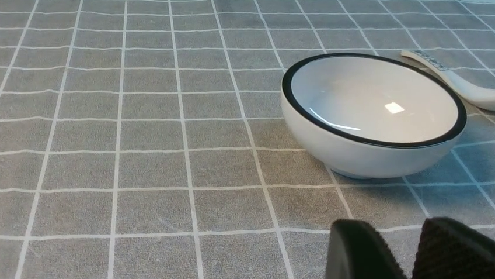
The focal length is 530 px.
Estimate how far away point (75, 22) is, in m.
0.538
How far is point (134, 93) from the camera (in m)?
0.431
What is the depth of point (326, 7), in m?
0.588
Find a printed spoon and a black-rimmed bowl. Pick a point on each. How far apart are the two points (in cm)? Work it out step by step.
Printed spoon: pixel (483, 96), depth ≈ 42.3 cm
Black-rimmed bowl: pixel (371, 117), depth ≈ 36.4 cm
Difference in the image plane ≈ 11.1 cm
Depth difference = 42.3 - 36.4 = 5.9 cm
Total distance = √(difference in the image plane² + depth difference²) = √(11.1² + 5.9²) = 12.6 cm
